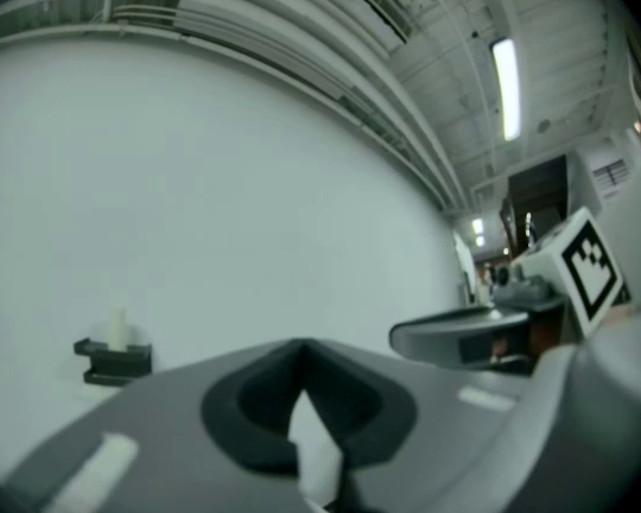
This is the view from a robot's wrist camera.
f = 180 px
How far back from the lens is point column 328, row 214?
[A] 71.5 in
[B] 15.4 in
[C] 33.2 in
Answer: [C]
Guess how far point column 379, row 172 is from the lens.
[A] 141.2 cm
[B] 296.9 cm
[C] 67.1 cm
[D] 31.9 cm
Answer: [A]
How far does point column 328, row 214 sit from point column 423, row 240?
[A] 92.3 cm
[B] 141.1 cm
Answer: [B]
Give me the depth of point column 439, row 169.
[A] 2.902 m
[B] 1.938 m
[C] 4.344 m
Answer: [B]
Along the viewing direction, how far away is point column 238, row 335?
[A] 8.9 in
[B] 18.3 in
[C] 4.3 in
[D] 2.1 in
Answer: [B]
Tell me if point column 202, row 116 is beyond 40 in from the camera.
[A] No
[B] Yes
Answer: [A]
